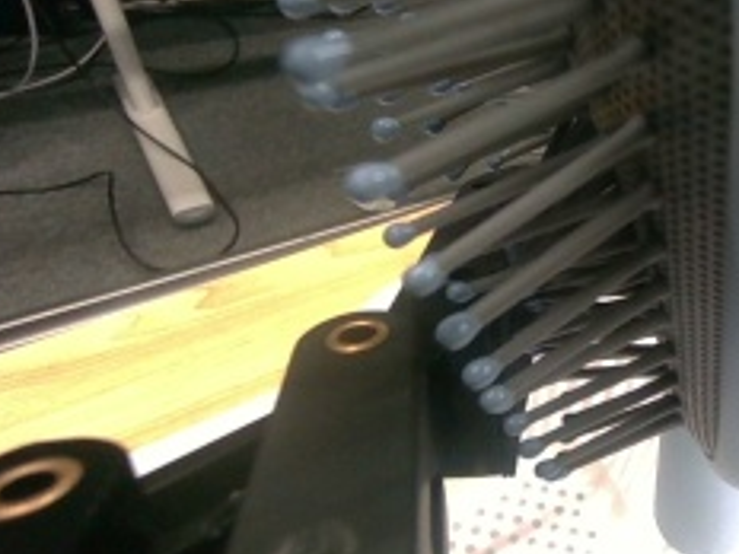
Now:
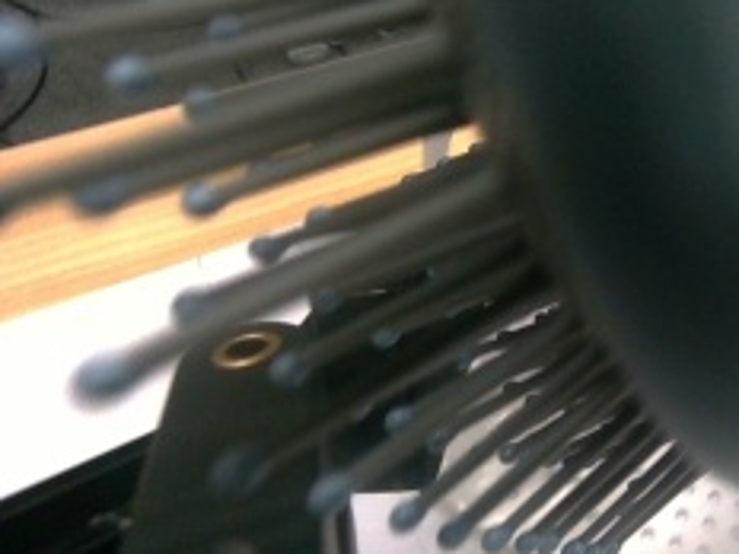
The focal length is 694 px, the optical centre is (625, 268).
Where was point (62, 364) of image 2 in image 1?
out of view
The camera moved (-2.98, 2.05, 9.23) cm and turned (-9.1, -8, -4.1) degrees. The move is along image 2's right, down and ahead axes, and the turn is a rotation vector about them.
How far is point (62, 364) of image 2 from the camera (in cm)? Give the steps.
Match in image 1: out of view, so can't triangulate
Estimated depth ≈ 21.1 cm
